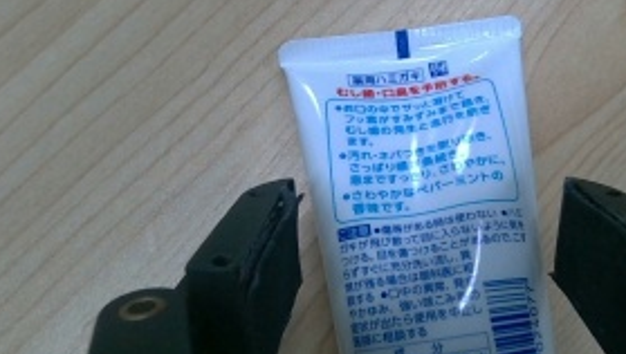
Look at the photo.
| closer to camera (the point at 52,274 vs the point at 526,173) | the point at 526,173 |
| the point at 611,108 camera depth | 122 mm |
| 3D dist the point at 337,148 to the point at 409,122 | 19 mm |
| the point at 57,348 camera distance | 130 mm |
